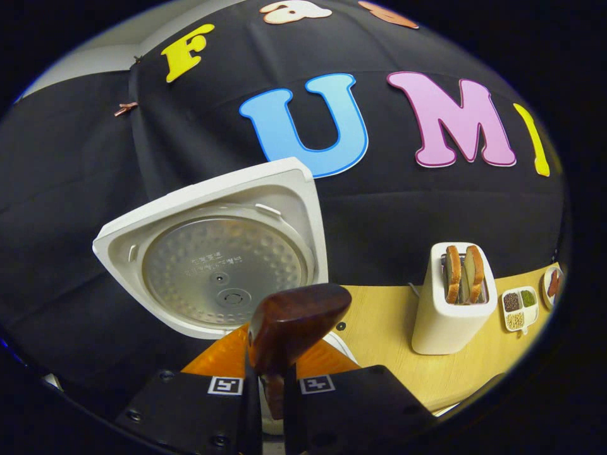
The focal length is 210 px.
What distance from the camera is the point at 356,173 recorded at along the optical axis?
1.557ft

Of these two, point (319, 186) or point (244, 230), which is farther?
point (319, 186)

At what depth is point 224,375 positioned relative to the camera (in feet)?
0.209

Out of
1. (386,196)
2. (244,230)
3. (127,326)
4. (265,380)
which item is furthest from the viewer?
(127,326)

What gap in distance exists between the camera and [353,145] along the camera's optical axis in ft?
1.459

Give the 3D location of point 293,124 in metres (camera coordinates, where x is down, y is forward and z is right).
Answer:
(-0.296, 0.456, -0.015)

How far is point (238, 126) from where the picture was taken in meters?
0.472

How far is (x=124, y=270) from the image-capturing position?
0.480 feet

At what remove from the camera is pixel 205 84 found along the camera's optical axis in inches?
15.99

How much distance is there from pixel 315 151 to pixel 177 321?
1.606ft

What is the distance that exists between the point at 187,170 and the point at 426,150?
0.668 m

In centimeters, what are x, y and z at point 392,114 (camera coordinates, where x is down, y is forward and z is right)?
(-30.2, 37.9, 22.9)

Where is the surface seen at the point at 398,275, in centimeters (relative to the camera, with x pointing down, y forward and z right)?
(16.0, 55.3, 29.5)

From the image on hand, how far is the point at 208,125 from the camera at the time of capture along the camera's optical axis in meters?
0.468

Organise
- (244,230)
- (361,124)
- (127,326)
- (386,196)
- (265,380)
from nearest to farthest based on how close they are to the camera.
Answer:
(265,380) → (244,230) → (361,124) → (386,196) → (127,326)

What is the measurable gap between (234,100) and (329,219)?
0.461 m

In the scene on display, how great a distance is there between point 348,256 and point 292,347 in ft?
1.672

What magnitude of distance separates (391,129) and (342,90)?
0.160 meters

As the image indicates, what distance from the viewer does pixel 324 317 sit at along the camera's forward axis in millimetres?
68

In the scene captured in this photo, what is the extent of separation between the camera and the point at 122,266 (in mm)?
145

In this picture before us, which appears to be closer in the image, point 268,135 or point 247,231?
point 247,231

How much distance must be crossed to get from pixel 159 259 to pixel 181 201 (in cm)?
8.1

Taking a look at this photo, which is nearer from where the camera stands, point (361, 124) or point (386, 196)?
point (361, 124)
